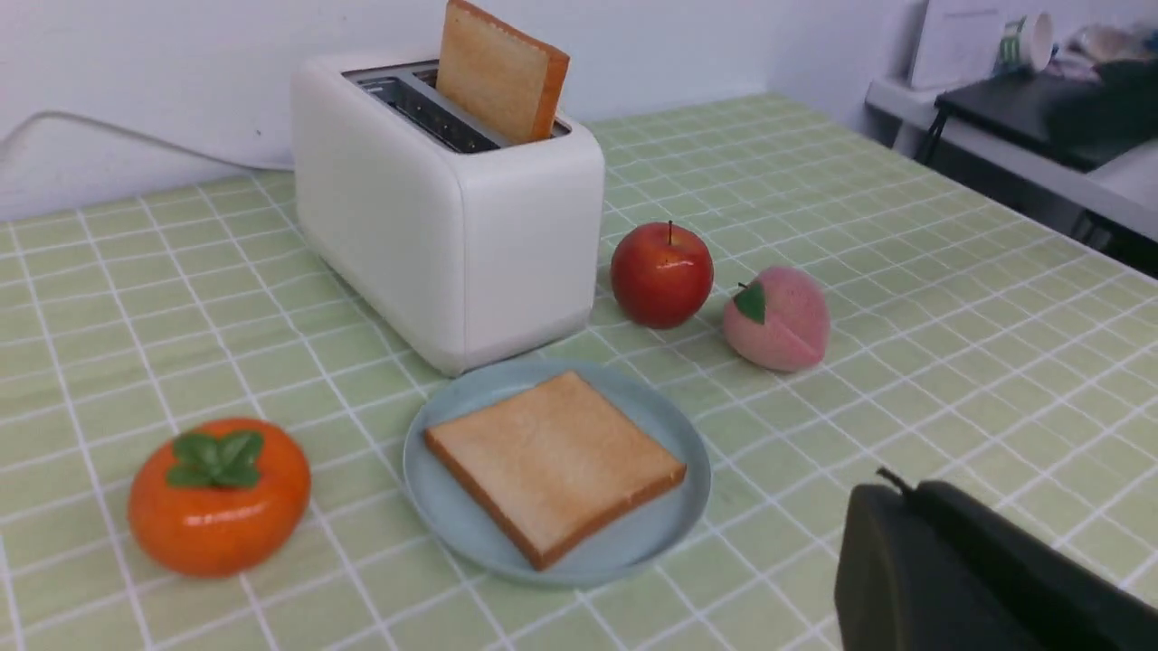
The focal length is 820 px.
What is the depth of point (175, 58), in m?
0.679
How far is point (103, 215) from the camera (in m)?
0.675
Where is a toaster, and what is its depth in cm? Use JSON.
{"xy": [452, 215], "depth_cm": 47.0}
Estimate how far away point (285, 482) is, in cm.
40.7
